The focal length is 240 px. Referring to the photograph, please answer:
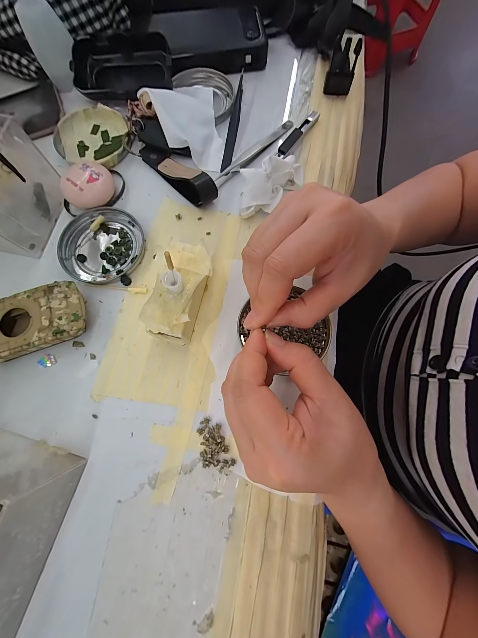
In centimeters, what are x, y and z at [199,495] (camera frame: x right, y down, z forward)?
(-3.1, 13.7, 18.5)

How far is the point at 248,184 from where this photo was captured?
226mm

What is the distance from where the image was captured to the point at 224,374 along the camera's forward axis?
20.6 cm

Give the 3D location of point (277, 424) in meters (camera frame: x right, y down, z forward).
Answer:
(0.019, 0.052, 0.118)

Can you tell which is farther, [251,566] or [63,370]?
[63,370]

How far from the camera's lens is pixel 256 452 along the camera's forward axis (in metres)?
0.123

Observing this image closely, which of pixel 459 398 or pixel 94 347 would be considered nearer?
pixel 459 398

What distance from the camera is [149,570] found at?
0.174 meters

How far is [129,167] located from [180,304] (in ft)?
0.597

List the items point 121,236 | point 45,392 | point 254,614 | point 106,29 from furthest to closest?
1. point 106,29
2. point 121,236
3. point 45,392
4. point 254,614

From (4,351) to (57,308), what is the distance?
50 mm

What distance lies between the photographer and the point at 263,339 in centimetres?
14.4

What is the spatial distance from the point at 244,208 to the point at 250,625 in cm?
32.3

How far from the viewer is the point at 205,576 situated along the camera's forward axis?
172 mm

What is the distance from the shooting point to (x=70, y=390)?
8.00 inches

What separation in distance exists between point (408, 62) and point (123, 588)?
2318mm

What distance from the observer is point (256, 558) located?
169 millimetres

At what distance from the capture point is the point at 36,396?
20.1cm

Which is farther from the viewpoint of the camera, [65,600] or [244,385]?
[65,600]

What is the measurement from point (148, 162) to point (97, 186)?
0.063 m

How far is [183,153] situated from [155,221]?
8.3 centimetres

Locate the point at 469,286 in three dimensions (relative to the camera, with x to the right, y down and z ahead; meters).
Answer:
(0.180, -0.025, 0.186)

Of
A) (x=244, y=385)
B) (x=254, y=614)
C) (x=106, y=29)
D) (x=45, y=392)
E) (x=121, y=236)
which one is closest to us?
(x=244, y=385)
